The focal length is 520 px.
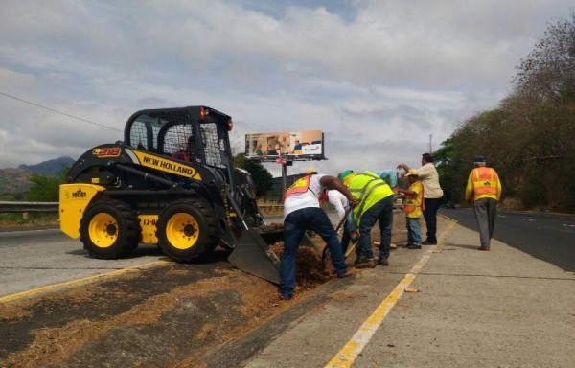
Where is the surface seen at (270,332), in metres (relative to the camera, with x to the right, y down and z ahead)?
(-0.15, 1.29, 4.55)

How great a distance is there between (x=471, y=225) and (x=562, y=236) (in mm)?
4949

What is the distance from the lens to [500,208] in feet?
195

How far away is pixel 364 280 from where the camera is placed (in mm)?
6895

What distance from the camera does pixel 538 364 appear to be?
144 inches

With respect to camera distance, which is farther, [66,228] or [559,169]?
[559,169]

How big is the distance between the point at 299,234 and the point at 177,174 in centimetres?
278

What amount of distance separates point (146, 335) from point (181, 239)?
3673mm

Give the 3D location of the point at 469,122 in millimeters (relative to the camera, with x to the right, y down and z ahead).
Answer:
(27652, -9412, 79625)

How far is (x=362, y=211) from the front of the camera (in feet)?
26.7

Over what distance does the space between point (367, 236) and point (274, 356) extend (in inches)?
174

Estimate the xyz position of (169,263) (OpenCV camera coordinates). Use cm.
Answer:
(-181, 121, 799)

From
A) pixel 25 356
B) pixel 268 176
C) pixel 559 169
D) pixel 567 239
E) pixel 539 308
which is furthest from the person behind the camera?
pixel 268 176

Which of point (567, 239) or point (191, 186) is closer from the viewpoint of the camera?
point (191, 186)

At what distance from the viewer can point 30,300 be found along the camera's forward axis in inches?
194

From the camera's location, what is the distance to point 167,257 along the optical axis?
890 centimetres

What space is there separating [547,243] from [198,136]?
29.0ft

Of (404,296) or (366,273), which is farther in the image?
(366,273)

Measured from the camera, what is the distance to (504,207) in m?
59.5

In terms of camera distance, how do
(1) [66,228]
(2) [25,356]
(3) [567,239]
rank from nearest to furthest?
(2) [25,356]
(1) [66,228]
(3) [567,239]

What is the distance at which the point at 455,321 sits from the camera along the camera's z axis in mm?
4789

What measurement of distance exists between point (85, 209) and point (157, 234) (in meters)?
1.64

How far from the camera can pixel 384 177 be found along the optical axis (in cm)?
1172
